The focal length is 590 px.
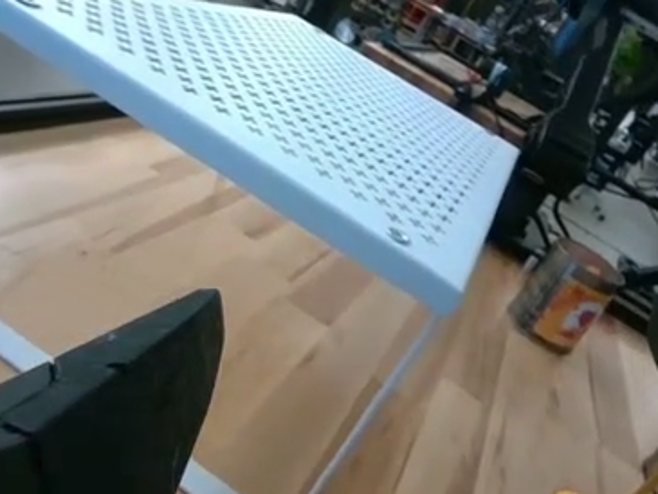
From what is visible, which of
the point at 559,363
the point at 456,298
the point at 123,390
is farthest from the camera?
the point at 559,363

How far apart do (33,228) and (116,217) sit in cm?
5.6

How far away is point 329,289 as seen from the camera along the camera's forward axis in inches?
17.65

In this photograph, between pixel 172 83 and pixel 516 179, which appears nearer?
pixel 172 83

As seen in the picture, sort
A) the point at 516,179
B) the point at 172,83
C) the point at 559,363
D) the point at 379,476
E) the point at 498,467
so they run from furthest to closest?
the point at 516,179 > the point at 559,363 > the point at 498,467 > the point at 379,476 > the point at 172,83

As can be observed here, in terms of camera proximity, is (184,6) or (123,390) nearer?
(123,390)

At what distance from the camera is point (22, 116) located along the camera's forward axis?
0.462m

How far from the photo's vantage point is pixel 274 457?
11.84 inches

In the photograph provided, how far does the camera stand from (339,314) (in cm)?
42.7

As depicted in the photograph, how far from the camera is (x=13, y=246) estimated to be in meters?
0.350

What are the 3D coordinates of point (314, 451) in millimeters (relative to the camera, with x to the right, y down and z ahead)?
(-7, 108, 314)

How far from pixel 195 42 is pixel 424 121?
0.483ft

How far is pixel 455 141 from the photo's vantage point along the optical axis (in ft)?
1.144

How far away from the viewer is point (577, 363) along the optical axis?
0.523m

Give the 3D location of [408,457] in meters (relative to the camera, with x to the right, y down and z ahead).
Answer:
(0.047, 0.121, 0.338)

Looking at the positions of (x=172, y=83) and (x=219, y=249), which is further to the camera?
(x=219, y=249)

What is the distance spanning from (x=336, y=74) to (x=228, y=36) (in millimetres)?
73

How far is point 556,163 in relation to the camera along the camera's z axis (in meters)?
0.676

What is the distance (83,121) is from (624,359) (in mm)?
561

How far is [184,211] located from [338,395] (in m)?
0.191

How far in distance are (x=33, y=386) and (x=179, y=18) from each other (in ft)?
0.899

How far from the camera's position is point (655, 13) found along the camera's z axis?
469 millimetres

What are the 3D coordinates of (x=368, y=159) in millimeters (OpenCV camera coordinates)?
(18, -38, 254)
